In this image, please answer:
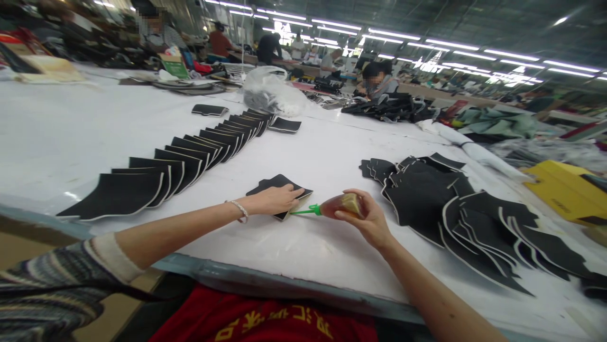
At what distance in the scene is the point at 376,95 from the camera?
65.07 inches

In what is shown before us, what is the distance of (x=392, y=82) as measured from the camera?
1.49 metres

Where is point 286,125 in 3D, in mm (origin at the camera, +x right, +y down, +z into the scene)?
(-66, -285, 668)

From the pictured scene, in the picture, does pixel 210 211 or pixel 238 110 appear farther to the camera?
pixel 238 110

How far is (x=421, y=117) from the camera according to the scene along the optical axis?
3.698 ft

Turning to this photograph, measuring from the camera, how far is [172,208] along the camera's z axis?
0.993 ft

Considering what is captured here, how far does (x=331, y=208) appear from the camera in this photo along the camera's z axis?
0.27 m

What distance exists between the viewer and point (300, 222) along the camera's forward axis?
32.5 centimetres

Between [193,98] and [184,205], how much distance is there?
873 millimetres

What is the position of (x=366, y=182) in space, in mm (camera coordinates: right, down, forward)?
(205, 40, 465)

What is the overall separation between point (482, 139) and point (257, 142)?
1288mm

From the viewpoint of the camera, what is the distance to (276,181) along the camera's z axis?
0.39 meters

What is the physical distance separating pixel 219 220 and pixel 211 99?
3.203 ft

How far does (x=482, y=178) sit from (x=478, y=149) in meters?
0.29

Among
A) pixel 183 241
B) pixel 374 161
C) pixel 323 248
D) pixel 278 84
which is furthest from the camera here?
pixel 278 84

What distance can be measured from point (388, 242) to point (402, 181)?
9.60 inches

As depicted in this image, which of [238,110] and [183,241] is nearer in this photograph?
[183,241]

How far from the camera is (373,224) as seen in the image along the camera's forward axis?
0.25m

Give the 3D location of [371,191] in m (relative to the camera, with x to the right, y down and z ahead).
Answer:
(0.208, 0.071, 0.438)

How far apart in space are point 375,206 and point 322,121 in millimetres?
738

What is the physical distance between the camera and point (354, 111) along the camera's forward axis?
100.2cm

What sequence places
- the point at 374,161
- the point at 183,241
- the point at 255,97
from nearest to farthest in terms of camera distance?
the point at 183,241, the point at 374,161, the point at 255,97

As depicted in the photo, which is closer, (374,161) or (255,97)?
(374,161)
